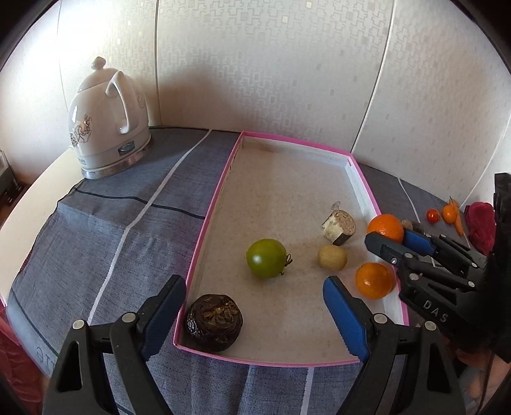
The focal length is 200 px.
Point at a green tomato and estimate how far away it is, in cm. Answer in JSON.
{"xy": [266, 258], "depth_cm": 15.1}
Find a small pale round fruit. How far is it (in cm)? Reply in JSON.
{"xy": [332, 258], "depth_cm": 16.2}
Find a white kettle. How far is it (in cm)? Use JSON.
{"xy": [105, 124], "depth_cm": 19.3}
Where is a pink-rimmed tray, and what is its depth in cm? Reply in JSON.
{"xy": [234, 213], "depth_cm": 21.4}
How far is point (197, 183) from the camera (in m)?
0.24
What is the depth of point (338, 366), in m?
0.12
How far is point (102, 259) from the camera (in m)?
0.16
